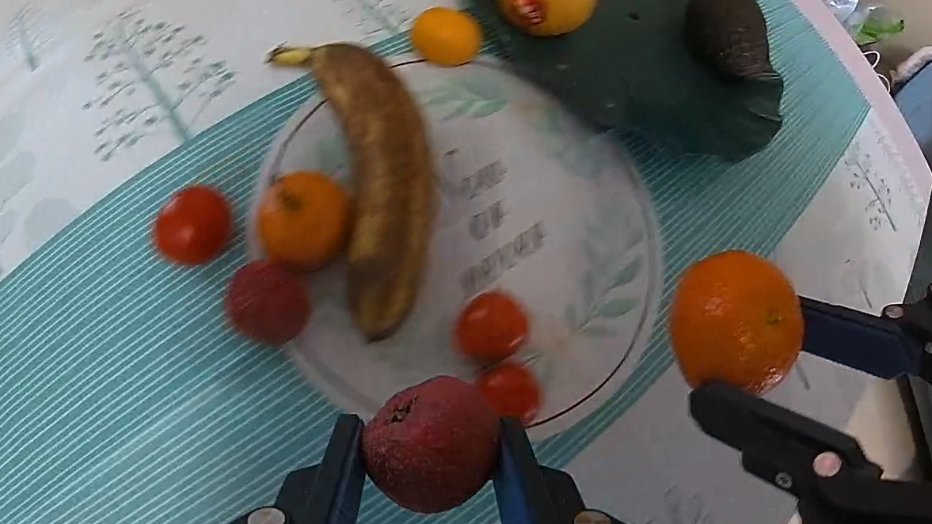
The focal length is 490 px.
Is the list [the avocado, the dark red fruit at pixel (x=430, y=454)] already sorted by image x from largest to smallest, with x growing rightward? Yes
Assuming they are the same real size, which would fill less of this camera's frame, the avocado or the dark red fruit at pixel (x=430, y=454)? The avocado
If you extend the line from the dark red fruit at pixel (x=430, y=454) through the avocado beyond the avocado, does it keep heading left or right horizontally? Right
